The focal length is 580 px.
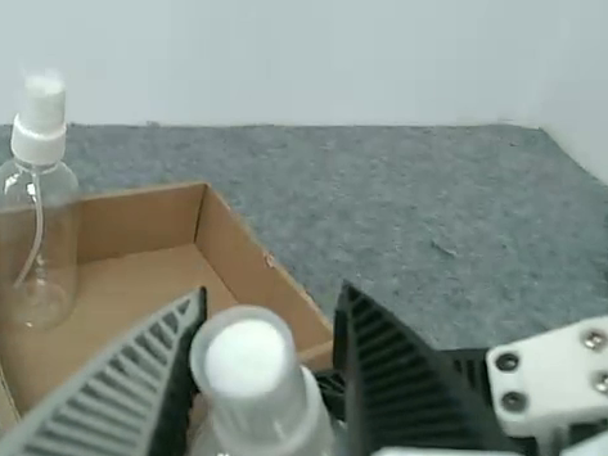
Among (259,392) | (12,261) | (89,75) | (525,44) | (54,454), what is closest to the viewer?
(54,454)

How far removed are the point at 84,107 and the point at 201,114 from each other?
0.400 feet

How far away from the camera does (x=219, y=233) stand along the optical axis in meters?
0.476

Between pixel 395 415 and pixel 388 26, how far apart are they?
613 millimetres

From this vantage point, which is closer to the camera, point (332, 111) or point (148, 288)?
point (148, 288)

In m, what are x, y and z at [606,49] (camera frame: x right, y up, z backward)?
(0.377, 0.224, -0.746)

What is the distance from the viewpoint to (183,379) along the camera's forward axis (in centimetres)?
10.8

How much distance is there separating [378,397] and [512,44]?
2.440 ft

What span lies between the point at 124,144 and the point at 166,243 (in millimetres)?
145

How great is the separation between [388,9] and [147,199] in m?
0.353

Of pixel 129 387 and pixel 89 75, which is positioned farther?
pixel 89 75

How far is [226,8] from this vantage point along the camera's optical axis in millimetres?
552

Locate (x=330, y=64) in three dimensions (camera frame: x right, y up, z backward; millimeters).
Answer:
(30, 182, -644)

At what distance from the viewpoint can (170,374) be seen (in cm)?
9.9

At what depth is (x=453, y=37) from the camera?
0.692 meters

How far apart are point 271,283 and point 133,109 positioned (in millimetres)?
268

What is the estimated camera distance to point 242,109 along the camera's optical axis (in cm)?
63.8

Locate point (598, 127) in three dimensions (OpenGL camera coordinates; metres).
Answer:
(0.381, 0.131, -0.776)

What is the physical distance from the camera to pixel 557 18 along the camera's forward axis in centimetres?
74.7

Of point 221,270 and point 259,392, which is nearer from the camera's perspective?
point 259,392

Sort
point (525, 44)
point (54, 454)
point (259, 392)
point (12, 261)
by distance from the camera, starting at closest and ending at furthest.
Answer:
point (54, 454) < point (259, 392) < point (12, 261) < point (525, 44)

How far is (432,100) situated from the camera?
2.453ft

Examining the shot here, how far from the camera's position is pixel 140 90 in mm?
575
